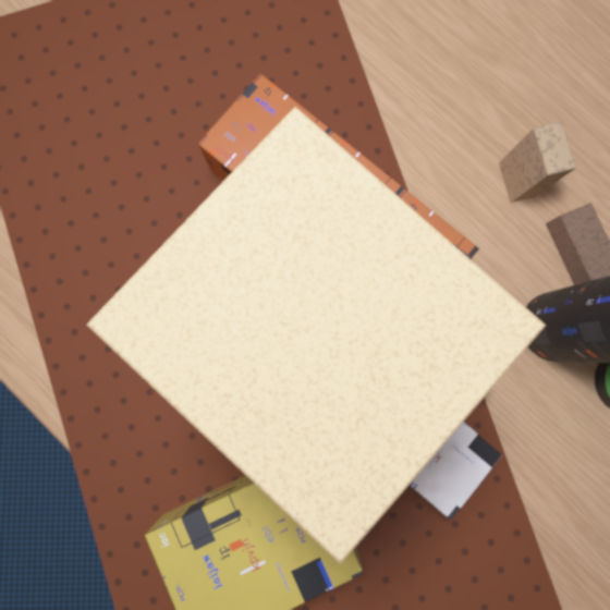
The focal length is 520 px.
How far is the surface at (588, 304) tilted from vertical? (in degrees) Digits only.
0

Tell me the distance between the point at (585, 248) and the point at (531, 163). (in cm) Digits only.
7.5

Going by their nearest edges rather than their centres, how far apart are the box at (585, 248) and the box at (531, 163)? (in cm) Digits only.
2.2

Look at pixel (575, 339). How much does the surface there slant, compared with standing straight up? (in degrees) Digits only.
0

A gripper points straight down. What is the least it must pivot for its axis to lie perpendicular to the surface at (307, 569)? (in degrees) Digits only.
0

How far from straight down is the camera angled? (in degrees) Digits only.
6

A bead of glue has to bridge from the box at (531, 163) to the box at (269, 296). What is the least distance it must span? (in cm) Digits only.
14.5

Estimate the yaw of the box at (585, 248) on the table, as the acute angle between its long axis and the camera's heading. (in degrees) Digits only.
26

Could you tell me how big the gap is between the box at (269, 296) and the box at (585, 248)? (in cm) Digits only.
14.7

